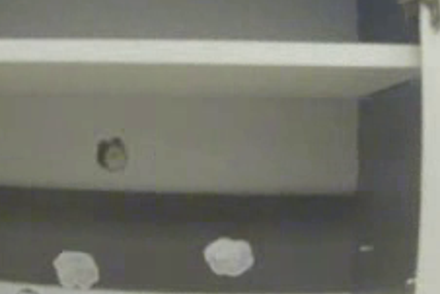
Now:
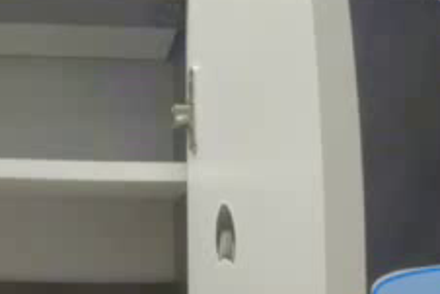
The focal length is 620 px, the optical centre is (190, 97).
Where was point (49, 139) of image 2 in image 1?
[225, 35]
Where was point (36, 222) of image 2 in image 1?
[208, 128]
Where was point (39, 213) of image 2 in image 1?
[212, 117]
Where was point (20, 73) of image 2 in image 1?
out of view
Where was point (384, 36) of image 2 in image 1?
out of view
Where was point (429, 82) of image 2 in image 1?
out of view
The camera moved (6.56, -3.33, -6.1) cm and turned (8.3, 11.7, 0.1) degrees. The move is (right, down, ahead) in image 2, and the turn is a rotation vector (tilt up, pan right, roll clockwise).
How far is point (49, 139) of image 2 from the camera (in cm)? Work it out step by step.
Match in image 1: (225, 35)
Lens distortion: too large to triangulate
Depth: about 68.2 cm
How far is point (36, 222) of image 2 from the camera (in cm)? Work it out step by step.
Match in image 1: (208, 128)
Lens distortion: too large to triangulate
Depth: about 67.8 cm
